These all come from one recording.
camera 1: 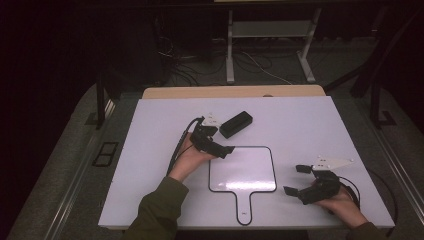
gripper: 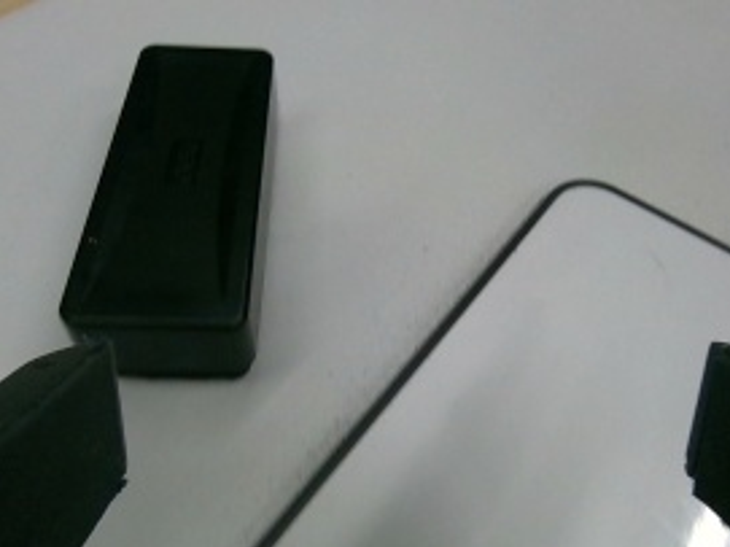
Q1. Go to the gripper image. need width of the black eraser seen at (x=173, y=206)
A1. 50 mm

